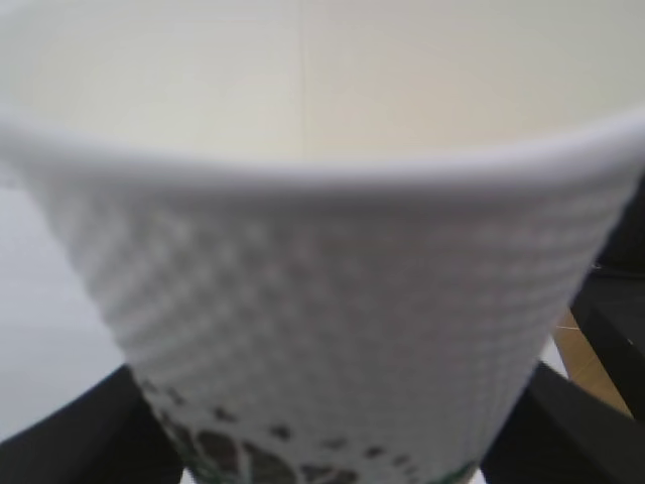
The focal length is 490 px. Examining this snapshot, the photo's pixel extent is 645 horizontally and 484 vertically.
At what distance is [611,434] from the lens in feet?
0.226

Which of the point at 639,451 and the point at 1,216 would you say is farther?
the point at 1,216

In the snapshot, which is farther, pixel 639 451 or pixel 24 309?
pixel 24 309

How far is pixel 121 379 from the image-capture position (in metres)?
0.081

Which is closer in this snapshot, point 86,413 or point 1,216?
point 86,413

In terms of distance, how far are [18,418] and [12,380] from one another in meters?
0.032

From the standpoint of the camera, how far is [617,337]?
336mm

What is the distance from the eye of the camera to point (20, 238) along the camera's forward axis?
1.335ft

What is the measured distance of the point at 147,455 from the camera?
8.0 cm

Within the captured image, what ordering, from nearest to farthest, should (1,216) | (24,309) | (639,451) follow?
(639,451) < (24,309) < (1,216)

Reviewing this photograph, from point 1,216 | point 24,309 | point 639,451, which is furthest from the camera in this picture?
point 1,216

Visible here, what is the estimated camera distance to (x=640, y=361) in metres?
0.322

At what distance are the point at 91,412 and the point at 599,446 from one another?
71 millimetres

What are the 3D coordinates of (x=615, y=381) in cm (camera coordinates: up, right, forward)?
(-10.1, 18.9, 32.4)

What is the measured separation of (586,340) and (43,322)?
0.366 m

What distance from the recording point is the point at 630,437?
0.068 metres

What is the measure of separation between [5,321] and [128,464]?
0.319 meters

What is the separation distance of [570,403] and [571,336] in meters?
0.307

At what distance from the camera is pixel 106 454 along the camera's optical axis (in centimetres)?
6.9

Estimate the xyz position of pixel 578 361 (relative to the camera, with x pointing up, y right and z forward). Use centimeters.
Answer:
(-8.9, 16.8, 32.8)

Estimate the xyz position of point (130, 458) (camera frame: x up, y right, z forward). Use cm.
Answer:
(-3.5, -2.9, 7.5)

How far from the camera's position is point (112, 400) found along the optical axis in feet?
0.251
